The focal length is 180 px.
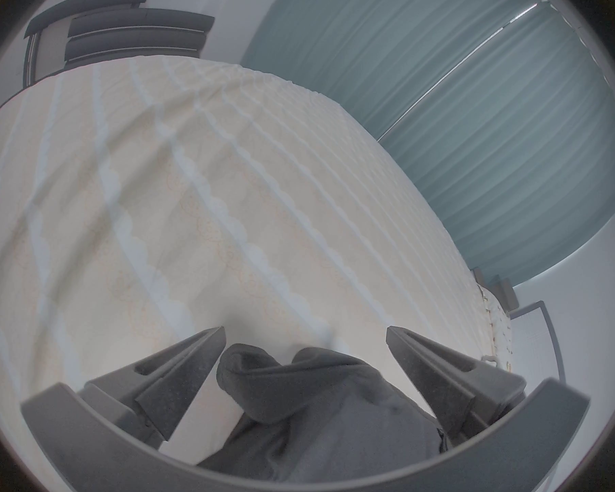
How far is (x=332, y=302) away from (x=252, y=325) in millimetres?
80

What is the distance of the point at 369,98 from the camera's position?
0.984 m

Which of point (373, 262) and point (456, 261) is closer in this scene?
point (373, 262)

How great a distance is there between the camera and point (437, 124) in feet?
2.817

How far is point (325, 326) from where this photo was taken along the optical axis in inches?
5.83

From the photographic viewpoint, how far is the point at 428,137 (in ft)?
3.064

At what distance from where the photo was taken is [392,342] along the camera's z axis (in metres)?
0.083

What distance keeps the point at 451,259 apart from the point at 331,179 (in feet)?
2.220

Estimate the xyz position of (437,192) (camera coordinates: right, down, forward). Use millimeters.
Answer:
(945, -383, 1078)

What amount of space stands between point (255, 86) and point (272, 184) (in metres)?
0.378

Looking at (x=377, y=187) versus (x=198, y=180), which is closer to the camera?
(x=198, y=180)

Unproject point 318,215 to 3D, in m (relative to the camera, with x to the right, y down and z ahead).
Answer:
(0.013, -0.038, 0.217)

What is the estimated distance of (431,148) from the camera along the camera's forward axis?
0.959 metres

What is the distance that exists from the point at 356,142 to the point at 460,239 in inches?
47.73

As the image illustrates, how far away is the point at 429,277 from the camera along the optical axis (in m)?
0.353

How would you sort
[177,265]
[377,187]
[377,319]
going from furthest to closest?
[377,187] > [377,319] > [177,265]

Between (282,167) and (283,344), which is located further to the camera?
(282,167)

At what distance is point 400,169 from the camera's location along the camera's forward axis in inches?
33.17

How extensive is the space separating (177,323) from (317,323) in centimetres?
10.7

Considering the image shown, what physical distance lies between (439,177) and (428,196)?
0.163 m

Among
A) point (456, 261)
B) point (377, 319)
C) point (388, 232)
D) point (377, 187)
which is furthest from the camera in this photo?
point (456, 261)

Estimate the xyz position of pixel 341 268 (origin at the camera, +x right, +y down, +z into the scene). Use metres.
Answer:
(0.038, 0.026, 0.196)

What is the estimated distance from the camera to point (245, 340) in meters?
0.107
